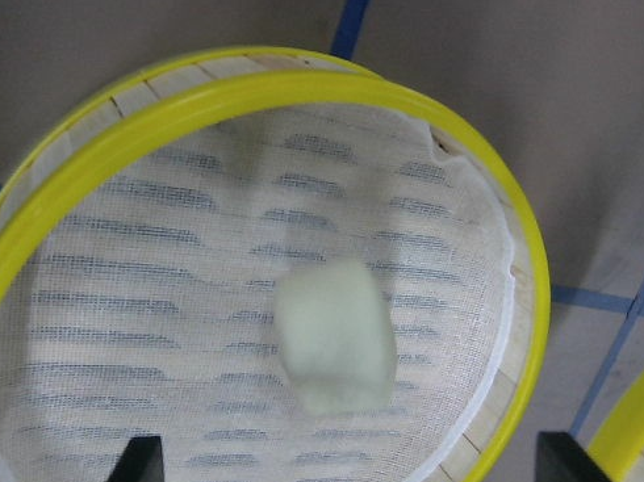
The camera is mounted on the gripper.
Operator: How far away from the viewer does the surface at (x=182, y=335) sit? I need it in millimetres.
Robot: Looks like 230 millimetres.
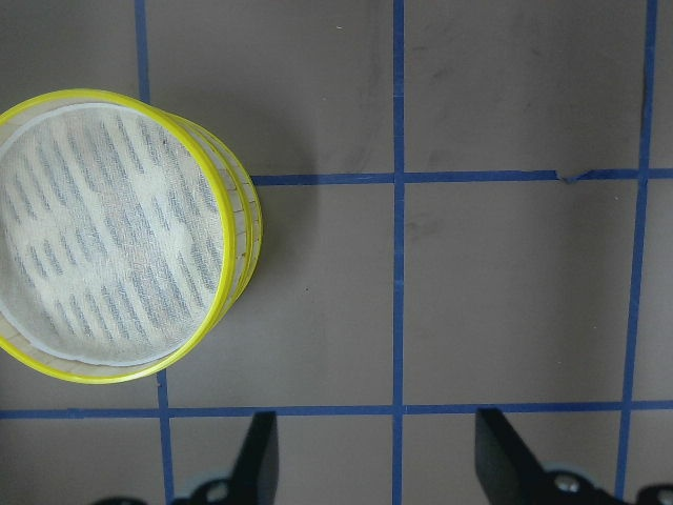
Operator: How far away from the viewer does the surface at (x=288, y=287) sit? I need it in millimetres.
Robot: Looks like 489 millimetres.
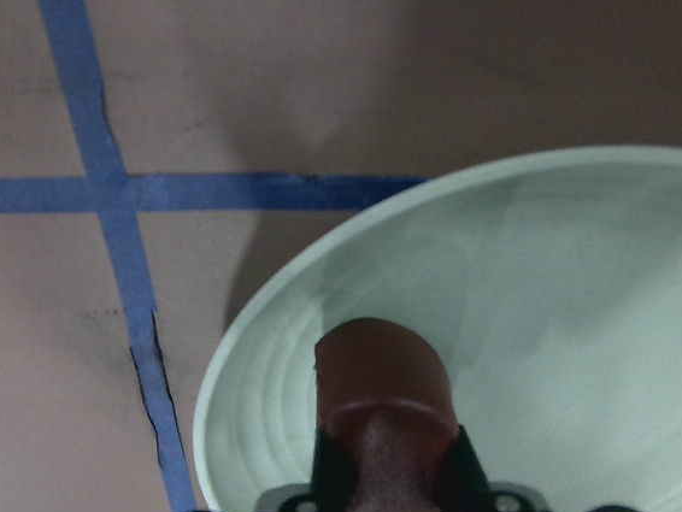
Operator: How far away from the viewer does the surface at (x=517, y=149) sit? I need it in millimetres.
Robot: Looks like 137 millimetres.
